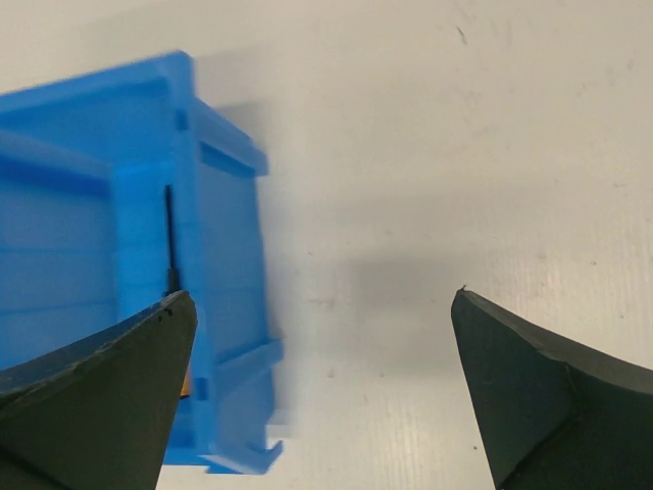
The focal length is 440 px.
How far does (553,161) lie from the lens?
0.929 ft

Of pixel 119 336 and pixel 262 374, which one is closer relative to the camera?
pixel 119 336

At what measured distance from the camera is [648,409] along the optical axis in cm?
5.9

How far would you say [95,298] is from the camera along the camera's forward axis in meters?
0.331

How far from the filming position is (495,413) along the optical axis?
0.368 ft

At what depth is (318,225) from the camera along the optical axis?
0.318m

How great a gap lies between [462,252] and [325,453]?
0.169m

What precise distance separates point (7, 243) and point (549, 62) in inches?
14.34

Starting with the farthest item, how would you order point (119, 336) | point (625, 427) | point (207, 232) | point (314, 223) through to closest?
point (314, 223)
point (207, 232)
point (119, 336)
point (625, 427)

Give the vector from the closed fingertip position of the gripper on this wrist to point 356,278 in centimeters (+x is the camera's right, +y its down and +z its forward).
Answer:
(2.1, 0.4, 16.0)

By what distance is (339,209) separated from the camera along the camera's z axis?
31.5 cm

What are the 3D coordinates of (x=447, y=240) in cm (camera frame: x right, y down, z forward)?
(8.1, -0.3, 29.6)

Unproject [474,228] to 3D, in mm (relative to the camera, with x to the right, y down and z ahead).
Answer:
(99, -11, 292)

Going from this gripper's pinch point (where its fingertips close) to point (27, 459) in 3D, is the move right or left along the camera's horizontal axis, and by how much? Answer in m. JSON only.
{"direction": "left", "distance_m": 0.046}

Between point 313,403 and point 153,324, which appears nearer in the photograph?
point 153,324

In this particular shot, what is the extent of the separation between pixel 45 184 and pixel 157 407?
25.1cm

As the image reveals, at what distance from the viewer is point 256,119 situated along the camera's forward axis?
13.19 inches

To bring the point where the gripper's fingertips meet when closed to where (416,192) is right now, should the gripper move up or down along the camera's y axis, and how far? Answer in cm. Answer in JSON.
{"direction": "up", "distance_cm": 5.5}

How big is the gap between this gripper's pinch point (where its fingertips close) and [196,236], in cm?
10.1

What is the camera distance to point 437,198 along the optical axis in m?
0.299

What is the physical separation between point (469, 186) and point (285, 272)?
142mm

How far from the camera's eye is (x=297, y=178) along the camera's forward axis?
1.064 feet

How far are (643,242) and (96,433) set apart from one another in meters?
0.304

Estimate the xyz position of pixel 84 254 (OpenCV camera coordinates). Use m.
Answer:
(-0.180, 0.007, 0.326)

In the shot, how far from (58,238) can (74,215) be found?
0.024 m

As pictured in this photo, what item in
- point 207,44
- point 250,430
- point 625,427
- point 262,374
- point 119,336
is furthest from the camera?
point 207,44

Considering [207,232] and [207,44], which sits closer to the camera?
[207,232]
